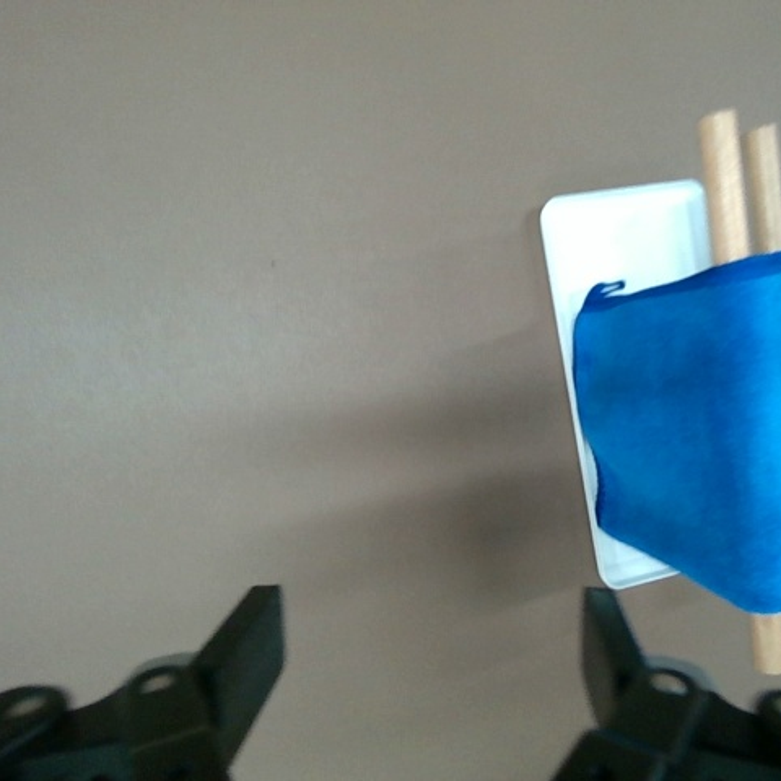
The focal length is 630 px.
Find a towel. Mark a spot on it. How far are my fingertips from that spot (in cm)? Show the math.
Where the fingertips would meet: at (432, 636), depth ≈ 16.4 cm
Towel: at (692, 370), depth ≈ 28.0 cm
Forward = object depth − fingertip depth = 28.0 − 16.4 = 11.6 cm
Right of the fingertips ≈ 10.8 cm
Down from the fingertips ≈ -7.4 cm
Total distance = √(forward² + right² + down²) = √(11.6² + 10.8² + (-7.4)²) = 17.5 cm
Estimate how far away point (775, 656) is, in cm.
27.7
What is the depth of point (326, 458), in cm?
35.8
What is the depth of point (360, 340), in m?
0.360
